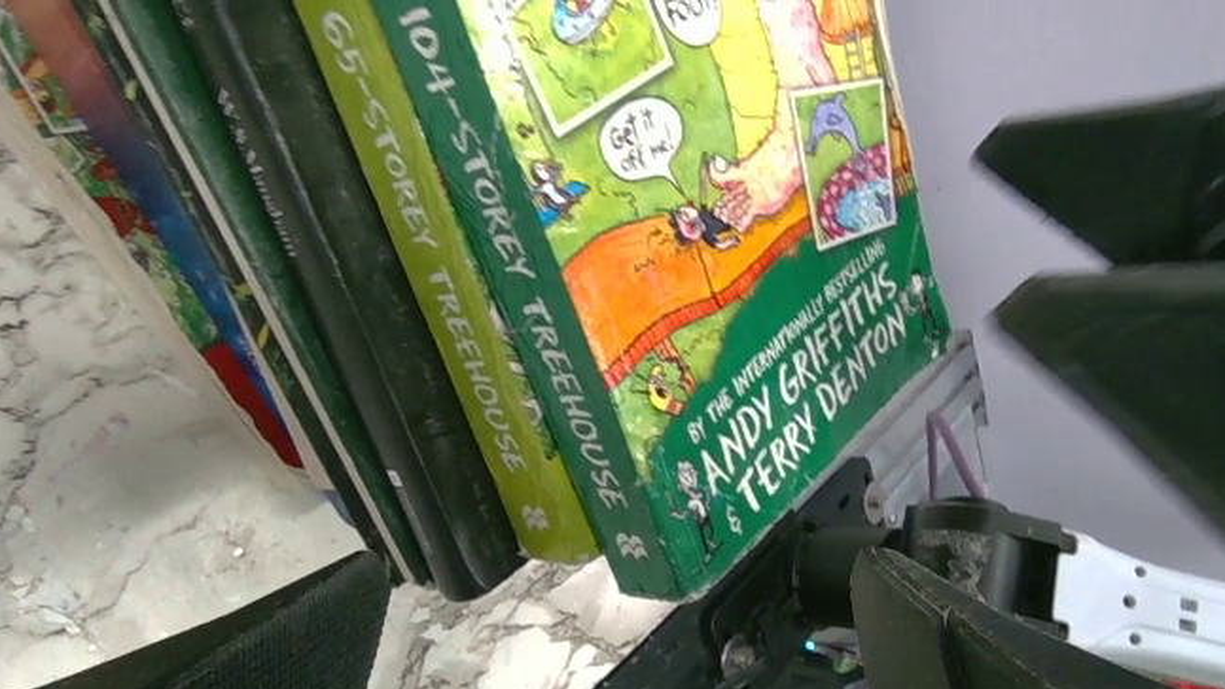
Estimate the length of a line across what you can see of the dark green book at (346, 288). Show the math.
Physical span ≈ 2.0 cm
Opposite edges: (312, 304), (400, 264)
Apparent span = √((400 − 312)² + (304 − 264)²) = 97 px
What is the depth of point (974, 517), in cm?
41.8
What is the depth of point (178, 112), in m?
0.155
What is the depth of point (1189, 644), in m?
0.398
